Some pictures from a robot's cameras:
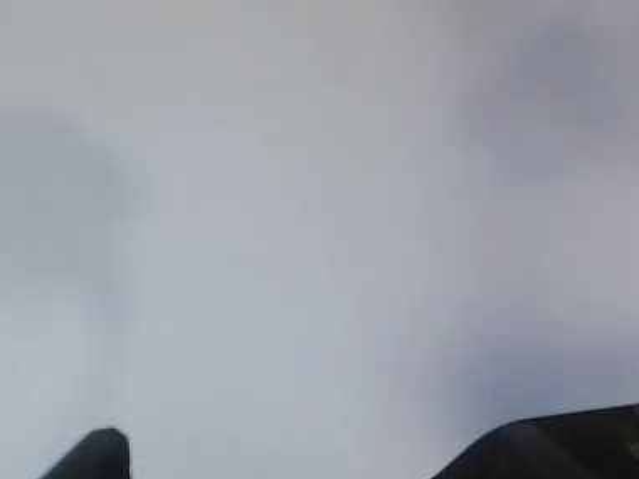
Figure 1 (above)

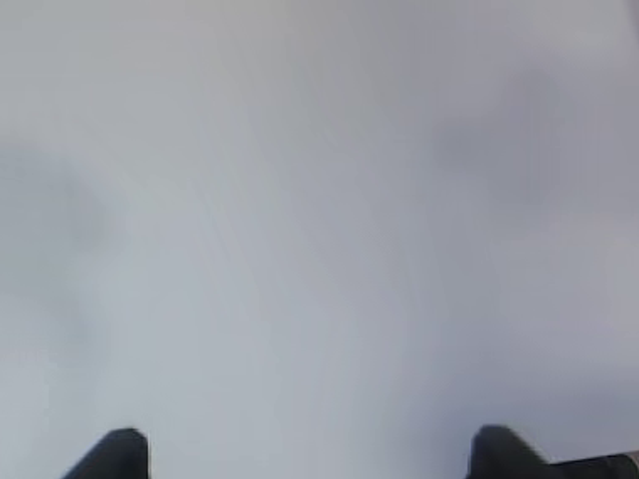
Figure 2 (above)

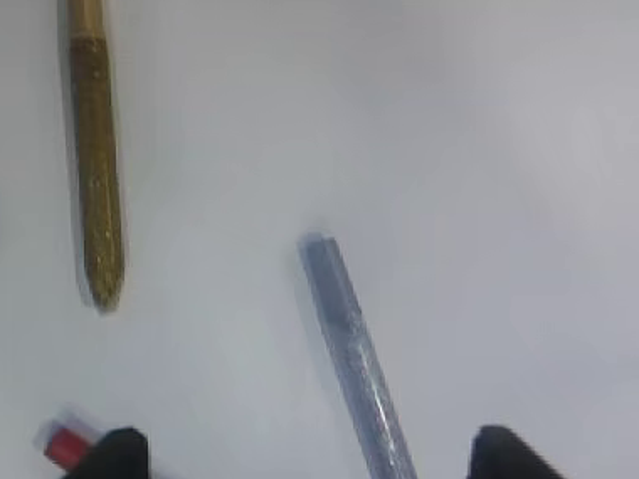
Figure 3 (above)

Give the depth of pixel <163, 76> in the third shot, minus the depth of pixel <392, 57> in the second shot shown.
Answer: -2.1 inches
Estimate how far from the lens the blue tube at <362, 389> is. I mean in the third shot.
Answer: 13.1 inches
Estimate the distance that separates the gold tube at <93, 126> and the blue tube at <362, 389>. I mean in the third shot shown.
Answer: 5.7 inches
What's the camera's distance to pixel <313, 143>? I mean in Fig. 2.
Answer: 14.4 inches
